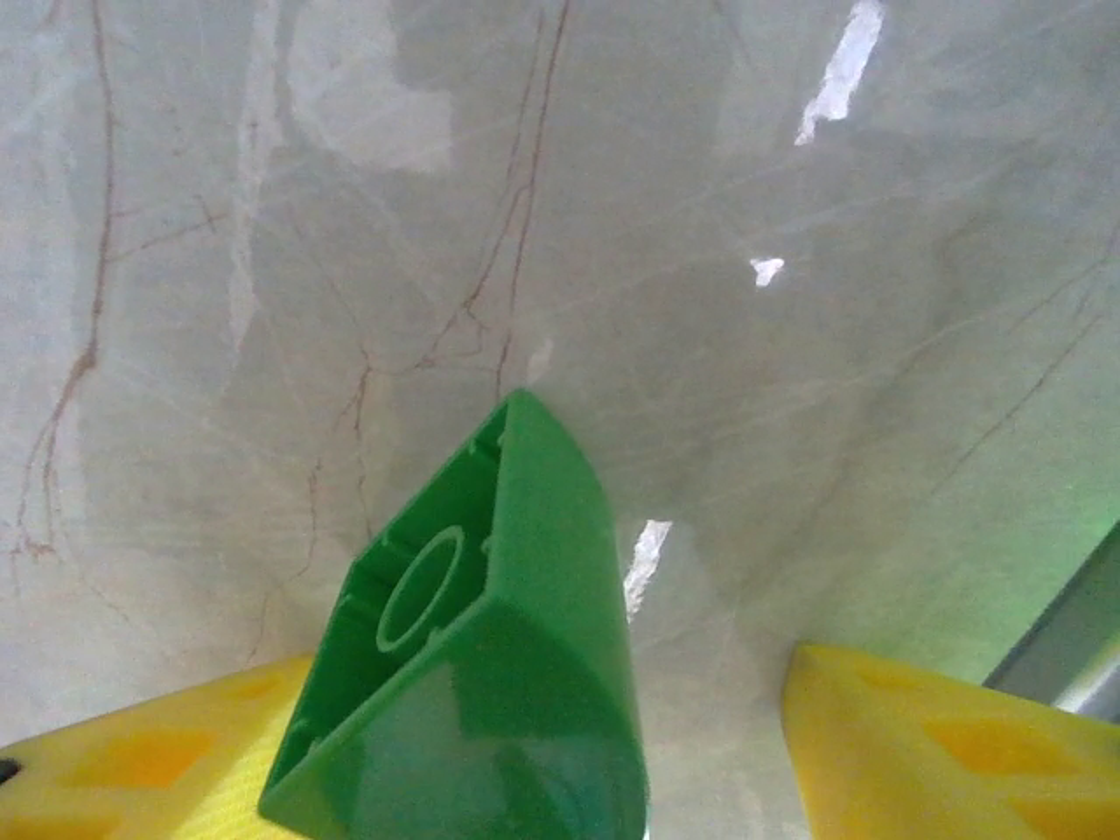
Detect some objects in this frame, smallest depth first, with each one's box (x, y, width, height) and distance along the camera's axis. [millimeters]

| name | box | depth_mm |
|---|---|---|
| green plastic block | [259, 392, 389, 448] | 52 |
| grey metal bar | [985, 523, 135, 200] | 88 |

